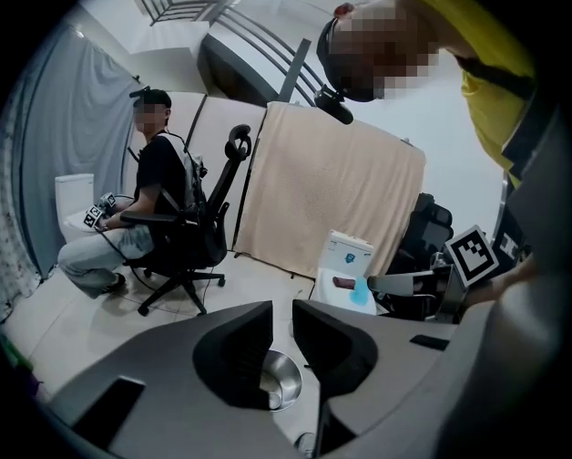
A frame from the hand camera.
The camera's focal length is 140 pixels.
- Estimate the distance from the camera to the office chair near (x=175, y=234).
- 60.1 cm
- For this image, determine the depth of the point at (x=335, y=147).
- 118.5 cm
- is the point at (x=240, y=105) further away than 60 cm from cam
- yes
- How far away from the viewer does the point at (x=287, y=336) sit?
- 78.1 cm
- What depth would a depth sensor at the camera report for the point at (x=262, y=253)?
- 152.4 cm
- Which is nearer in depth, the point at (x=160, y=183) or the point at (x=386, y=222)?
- the point at (x=160, y=183)
